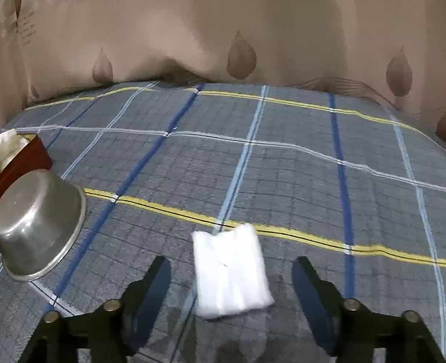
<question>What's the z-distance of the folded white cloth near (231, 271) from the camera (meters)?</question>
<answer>0.127 meters</answer>
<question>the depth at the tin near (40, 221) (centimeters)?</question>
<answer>14.1 centimeters</answer>
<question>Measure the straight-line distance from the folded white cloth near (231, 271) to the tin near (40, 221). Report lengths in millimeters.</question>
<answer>161 millimeters</answer>
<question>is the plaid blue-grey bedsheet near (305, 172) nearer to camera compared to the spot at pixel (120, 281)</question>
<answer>no</answer>
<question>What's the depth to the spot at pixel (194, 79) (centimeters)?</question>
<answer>35.7 centimeters</answer>
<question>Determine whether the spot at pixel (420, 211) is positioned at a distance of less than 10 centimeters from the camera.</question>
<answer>no</answer>
